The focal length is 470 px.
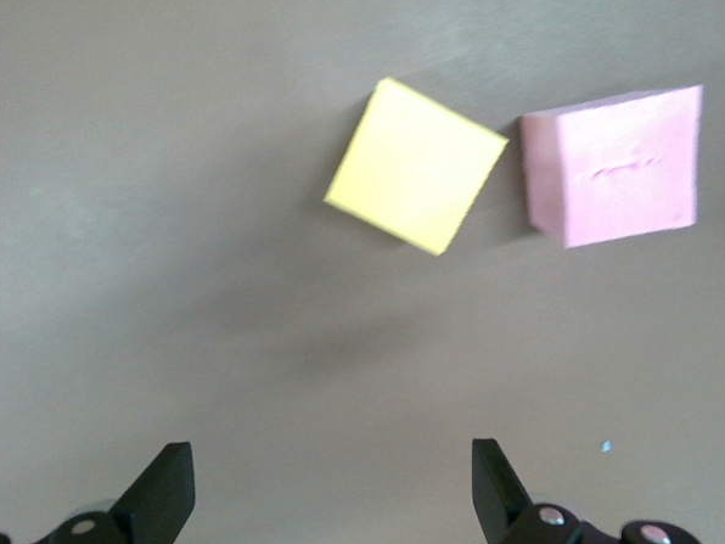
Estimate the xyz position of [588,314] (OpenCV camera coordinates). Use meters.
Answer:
(0.143, 0.027, 0.297)

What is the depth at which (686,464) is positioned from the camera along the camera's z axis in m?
0.331

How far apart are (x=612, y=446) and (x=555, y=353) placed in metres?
0.089

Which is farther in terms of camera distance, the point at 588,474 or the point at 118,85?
the point at 588,474

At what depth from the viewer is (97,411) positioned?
0.333 metres

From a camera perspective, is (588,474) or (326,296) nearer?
(326,296)

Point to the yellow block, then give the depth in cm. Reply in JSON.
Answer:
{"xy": [416, 166], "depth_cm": 21.4}

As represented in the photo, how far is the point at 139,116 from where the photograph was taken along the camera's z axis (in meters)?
0.268

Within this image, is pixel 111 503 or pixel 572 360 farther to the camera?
pixel 111 503

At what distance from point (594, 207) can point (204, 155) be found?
210 mm

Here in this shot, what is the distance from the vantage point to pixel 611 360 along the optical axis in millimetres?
307

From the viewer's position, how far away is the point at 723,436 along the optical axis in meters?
0.322

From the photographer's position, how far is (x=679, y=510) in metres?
0.344

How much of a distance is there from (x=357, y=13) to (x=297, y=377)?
22.3cm

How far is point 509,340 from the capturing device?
30.4cm

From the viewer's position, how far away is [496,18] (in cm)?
24.6

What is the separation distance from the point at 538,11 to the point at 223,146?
7.29 inches

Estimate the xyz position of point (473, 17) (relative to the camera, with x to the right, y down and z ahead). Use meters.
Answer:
(0.058, -0.133, 0.246)
